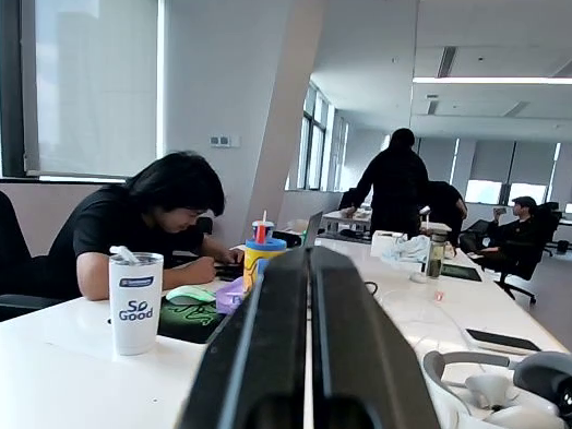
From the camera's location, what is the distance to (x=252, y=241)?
666 mm

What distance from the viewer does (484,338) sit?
2.366 ft

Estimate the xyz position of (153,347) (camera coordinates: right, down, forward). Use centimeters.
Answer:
(-24.7, 24.8, 60.7)

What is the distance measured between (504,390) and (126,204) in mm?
1056

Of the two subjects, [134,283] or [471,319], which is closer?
[134,283]

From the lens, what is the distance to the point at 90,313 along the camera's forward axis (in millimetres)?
738

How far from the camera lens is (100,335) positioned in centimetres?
64.1

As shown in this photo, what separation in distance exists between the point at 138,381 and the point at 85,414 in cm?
8.7

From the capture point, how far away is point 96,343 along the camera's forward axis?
1.999 ft

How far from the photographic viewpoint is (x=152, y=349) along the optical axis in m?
0.602

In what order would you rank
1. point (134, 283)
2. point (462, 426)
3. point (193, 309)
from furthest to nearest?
1. point (193, 309)
2. point (134, 283)
3. point (462, 426)

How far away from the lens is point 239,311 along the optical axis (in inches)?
2.71

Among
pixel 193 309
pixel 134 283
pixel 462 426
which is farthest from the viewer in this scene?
pixel 193 309

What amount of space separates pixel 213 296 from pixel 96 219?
0.395 m

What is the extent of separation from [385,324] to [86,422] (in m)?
0.496

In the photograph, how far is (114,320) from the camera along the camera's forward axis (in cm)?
58.2

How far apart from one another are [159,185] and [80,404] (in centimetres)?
71.7

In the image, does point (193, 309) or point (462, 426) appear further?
point (193, 309)

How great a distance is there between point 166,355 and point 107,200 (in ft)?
1.975

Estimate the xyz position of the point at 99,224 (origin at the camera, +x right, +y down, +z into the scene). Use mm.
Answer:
(-512, 30, 940)

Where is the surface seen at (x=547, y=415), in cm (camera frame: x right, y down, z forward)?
(35.7, 27.4, 41.2)

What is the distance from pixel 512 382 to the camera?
49.7cm
